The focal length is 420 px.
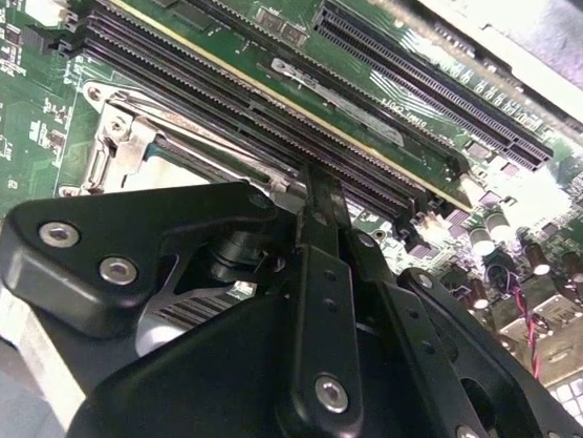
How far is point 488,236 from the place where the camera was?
16.6 centimetres

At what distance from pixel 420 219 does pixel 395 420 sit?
9.6 centimetres

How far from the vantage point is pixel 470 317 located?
11.0 centimetres

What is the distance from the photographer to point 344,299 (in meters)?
0.086

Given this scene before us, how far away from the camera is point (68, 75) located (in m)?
0.153

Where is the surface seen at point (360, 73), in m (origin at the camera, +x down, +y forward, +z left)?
(-0.049, 0.139, -0.023)

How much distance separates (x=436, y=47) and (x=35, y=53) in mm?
142

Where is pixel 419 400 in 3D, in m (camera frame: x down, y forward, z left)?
(0.031, 0.071, -0.022)

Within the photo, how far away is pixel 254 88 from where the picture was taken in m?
0.146

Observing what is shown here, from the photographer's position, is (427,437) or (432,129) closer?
(427,437)

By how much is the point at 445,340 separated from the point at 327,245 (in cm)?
3.8

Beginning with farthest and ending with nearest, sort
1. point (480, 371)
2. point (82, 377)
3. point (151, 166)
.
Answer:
1. point (151, 166)
2. point (480, 371)
3. point (82, 377)

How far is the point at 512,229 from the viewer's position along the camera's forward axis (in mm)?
160

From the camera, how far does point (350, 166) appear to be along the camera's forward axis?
0.516ft

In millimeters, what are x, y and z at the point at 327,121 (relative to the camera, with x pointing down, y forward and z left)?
(-35, 148, -13)

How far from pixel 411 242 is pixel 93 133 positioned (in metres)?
0.135

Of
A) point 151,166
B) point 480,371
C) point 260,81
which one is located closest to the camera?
point 480,371

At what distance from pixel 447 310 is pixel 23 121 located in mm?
175

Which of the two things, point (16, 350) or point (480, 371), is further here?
point (480, 371)

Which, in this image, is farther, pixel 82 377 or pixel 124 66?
pixel 124 66

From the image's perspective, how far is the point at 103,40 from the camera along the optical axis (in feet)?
0.462

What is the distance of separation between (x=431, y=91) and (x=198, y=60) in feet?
0.257

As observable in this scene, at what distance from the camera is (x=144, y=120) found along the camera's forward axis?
157mm
